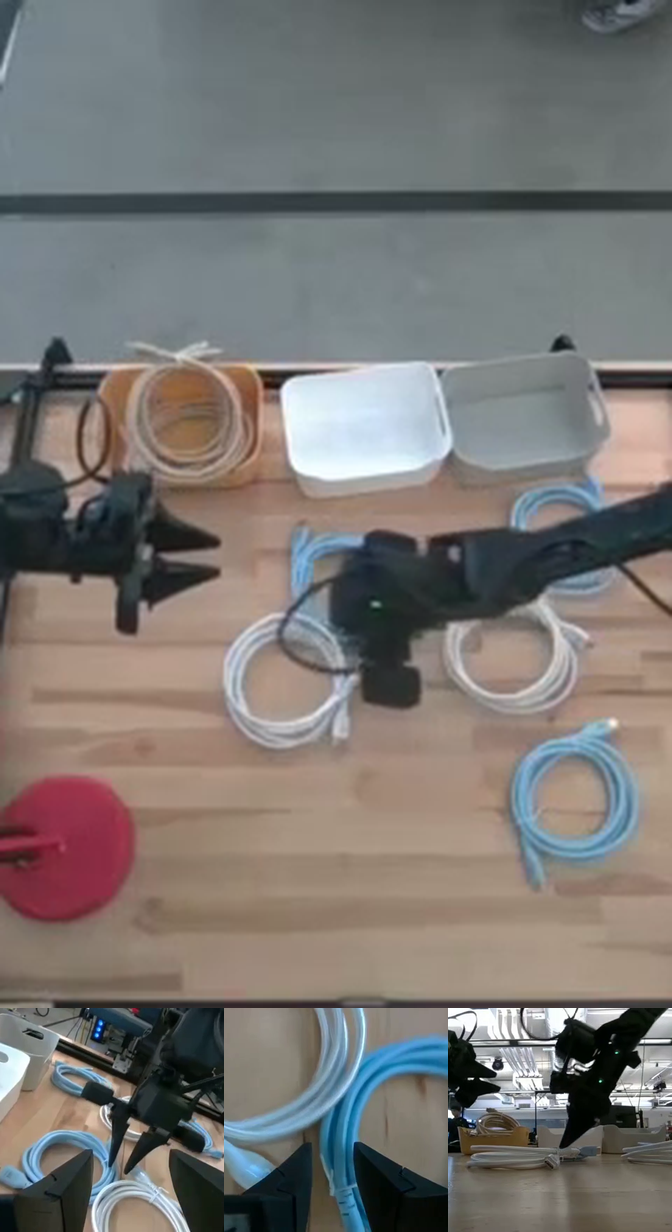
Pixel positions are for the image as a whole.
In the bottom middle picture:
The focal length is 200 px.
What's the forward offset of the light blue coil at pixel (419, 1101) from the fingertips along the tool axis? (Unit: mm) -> approximately 41 mm
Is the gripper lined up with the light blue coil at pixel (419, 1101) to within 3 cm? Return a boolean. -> false
